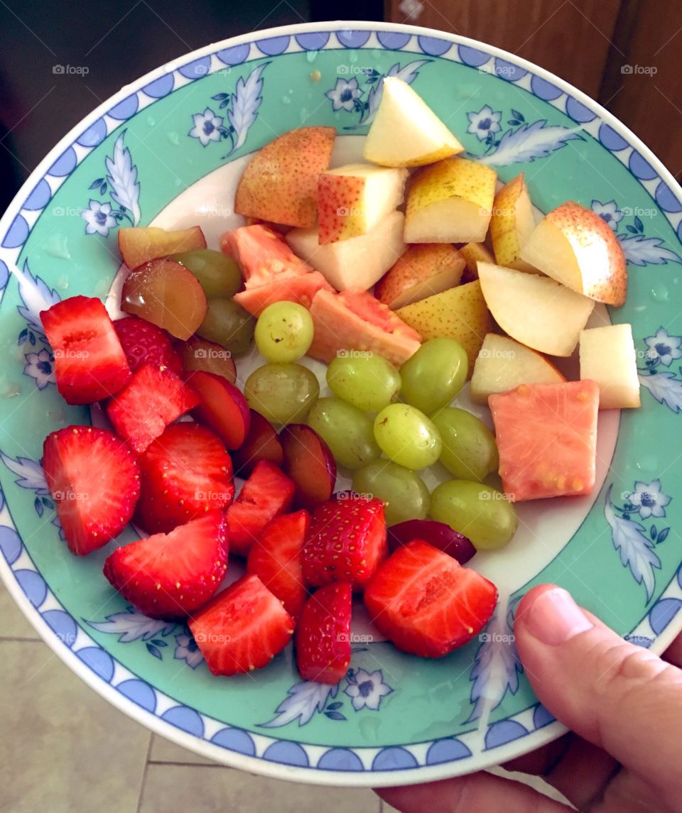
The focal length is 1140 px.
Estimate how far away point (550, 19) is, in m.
0.41
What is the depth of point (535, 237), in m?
0.33
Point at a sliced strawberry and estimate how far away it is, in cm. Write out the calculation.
Pixel: (428, 601)
Endpoints: (366, 588), (491, 614)
Size in pixels = sqrt((491 - 366)**2 + (614 - 588)**2) = 128 px
Physical size ~ 3.3 cm
Depth = focal length * physical size / size in pixels = 1140 * 3.3 / 128 = 29.4 cm
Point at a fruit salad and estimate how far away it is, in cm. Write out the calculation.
Pixel: (337, 394)
Endpoints: (101, 577), (590, 211)
Size in pixels = sqrt((590 - 101)**2 + (577 - 211)**2) = 611 px
Physical size ~ 17.2 cm
Depth = focal length * physical size / size in pixels = 1140 * 17.2 / 611 = 32.1 cm
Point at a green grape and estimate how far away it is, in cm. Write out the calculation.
Pixel: (475, 512)
Endpoints: (434, 490), (513, 532)
Size in pixels = sqrt((513 - 434)**2 + (532 - 490)**2) = 89 px
Physical size ~ 2.5 cm
Depth = focal length * physical size / size in pixels = 1140 * 2.5 / 89 = 32.0 cm
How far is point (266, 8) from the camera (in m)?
0.41
